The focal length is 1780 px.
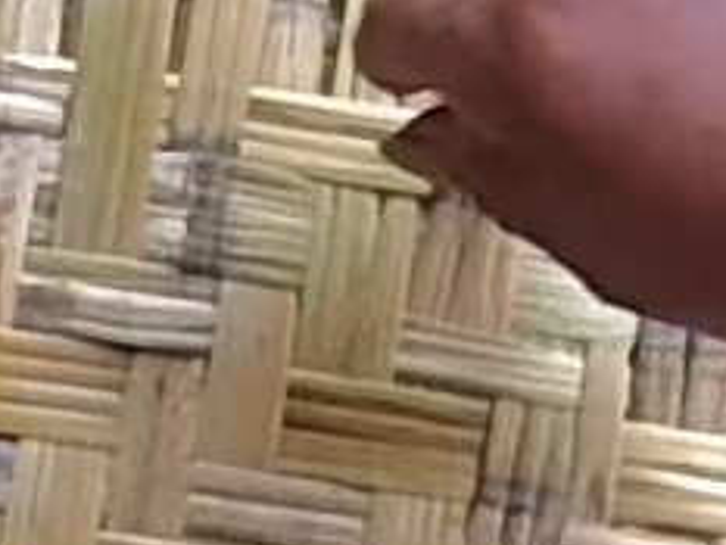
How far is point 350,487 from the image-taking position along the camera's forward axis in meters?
0.41

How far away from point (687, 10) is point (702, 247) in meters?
0.04

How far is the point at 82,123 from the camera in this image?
0.39 metres

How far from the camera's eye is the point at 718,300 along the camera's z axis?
10.91 inches

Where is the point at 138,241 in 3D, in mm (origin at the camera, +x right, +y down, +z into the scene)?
(-50, -7, 398)

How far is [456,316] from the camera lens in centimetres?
41.1

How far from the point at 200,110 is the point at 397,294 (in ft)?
0.20

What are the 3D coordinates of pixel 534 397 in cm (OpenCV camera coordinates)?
(3.9, 2.9, 41.2)

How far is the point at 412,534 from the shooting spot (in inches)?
16.19

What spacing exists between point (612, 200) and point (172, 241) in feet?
0.47

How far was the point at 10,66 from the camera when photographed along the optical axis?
386 millimetres

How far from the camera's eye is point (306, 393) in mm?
409

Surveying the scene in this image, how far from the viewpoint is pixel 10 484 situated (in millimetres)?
397

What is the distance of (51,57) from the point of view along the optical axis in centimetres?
38.9

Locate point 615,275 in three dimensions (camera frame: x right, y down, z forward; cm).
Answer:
(4.0, 0.1, 29.2)
